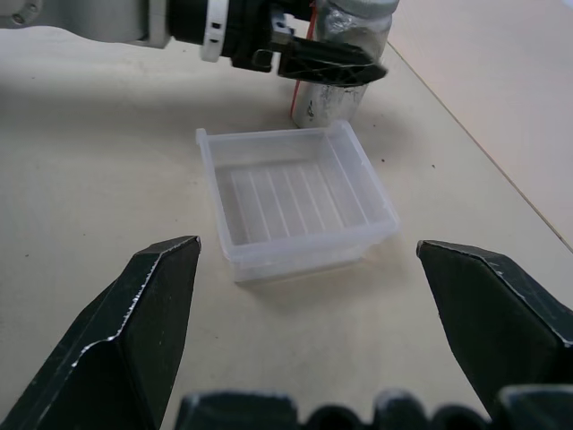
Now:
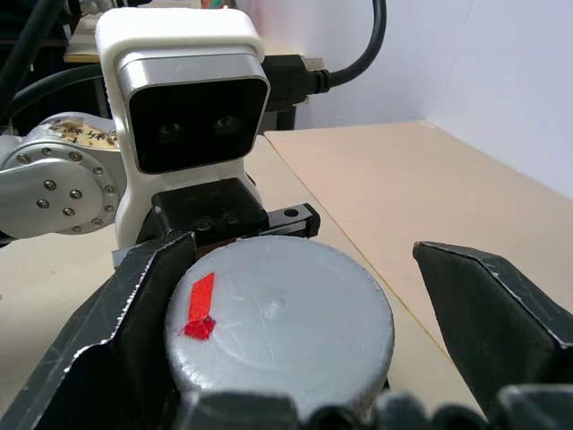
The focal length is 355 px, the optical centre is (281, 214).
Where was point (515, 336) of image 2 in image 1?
on the gripper
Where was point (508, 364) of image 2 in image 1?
on the gripper
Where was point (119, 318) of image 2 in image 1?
on the gripper
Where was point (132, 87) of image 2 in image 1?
out of view
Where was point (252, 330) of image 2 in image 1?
out of view
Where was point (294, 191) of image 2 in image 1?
out of view
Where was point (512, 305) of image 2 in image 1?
on the gripper
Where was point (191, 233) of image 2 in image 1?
on the gripper
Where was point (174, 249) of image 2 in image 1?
on the gripper
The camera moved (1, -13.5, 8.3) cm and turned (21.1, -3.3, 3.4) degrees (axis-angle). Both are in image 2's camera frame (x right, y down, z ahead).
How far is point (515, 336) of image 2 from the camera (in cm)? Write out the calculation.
Same point in image 1: it moves with the camera, so can't triangulate
Estimated depth ≈ 6.3 cm
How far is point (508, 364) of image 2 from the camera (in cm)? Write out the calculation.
Same point in image 1: it moves with the camera, so can't triangulate
Estimated depth ≈ 6.5 cm
